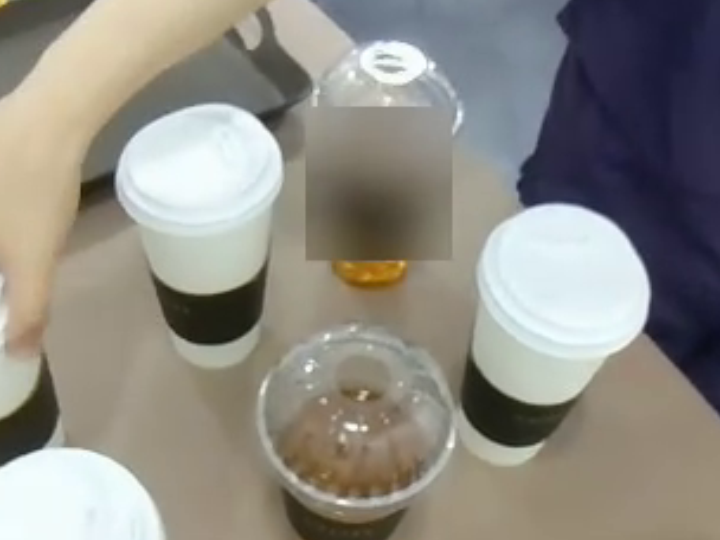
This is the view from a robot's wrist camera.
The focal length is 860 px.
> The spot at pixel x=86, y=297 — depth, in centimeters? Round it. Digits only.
59
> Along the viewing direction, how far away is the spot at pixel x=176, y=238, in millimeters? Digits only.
444
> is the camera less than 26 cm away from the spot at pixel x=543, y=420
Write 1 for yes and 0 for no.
0
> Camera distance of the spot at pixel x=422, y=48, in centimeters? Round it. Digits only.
227
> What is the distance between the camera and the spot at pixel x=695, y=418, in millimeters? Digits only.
572
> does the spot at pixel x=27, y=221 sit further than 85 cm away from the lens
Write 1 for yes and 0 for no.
0
